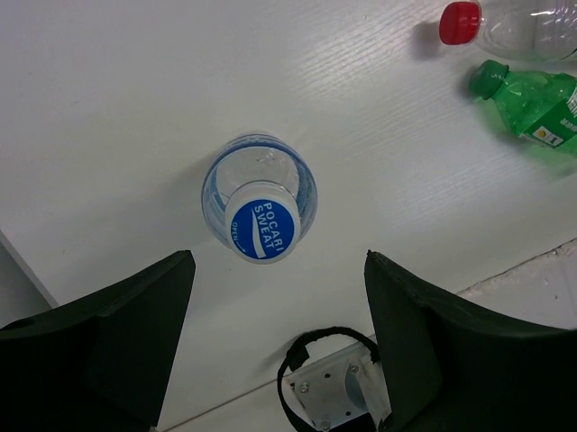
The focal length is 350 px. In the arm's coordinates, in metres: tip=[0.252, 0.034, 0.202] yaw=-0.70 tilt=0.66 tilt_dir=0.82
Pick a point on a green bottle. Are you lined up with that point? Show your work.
Green bottle: at (535, 103)
Spot straight below the gripper: (275, 260)
Gap right in the picture ≈ 0.227 m
Gap up in the picture ≈ 0.080 m
Picture right, in the arm's axes = (cos(yaw), sin(yaw)) = (cos(-0.70), sin(-0.70)) = (0.765, -0.644)
Picture up, in the arm's axes = (-sin(yaw), cos(yaw)) = (0.644, 0.765)
Move = gap right · picture right + gap up · picture up = 0.227 · (0.765, -0.644) + 0.080 · (0.644, 0.765) = (0.225, -0.085) m
New position = tip + move = (0.252, 0.034) + (0.225, -0.085) = (0.477, -0.051) m
Distance to move = √(0.225² + (-0.085)²) = 0.241 m
Lined up (within 0.02 m)? 0.241 ≥ 0.02, so no
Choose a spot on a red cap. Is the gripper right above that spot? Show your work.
Red cap: at (460, 22)
Spot straight below the gripper: (275, 260)
Gap right in the picture ≈ 0.148 m
Gap up in the picture ≈ 0.140 m
Picture right, in the arm's axes = (cos(yaw), sin(yaw)) = (cos(-0.70), sin(-0.70)) = (0.765, -0.644)
Picture up, in the arm's axes = (-sin(yaw), cos(yaw)) = (0.644, 0.765)
Move = gap right · picture right + gap up · picture up = 0.148 · (0.765, -0.644) + 0.140 · (0.644, 0.765) = (0.203, 0.012) m
New position = tip + move = (0.252, 0.034) + (0.203, 0.012) = (0.455, 0.046) m
Distance to move = √(0.203² + 0.012²) = 0.203 m
Lined up (within 0.02 m)? 0.203 ≥ 0.02, so no
